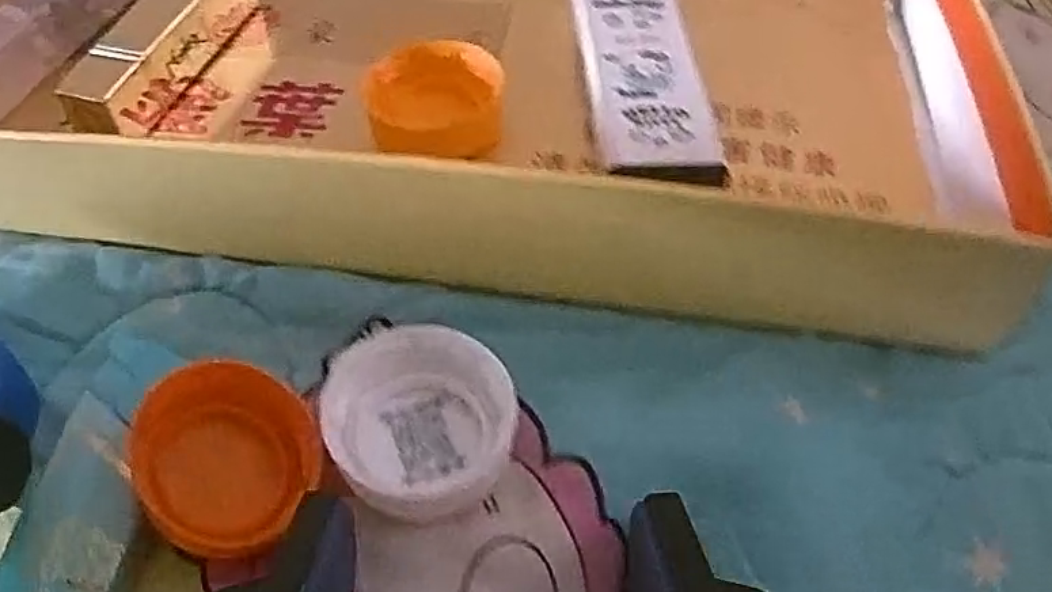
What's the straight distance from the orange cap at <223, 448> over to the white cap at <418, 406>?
The vector from the orange cap at <223, 448> to the white cap at <418, 406> has a length of 3.3 centimeters.
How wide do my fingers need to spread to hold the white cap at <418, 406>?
To grasp the white cap at <418, 406>, the gripper must open about 3.1 centimeters.
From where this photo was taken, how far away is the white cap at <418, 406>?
In camera coordinates, the white cap at <418, 406> has a depth of 13.7 centimeters.
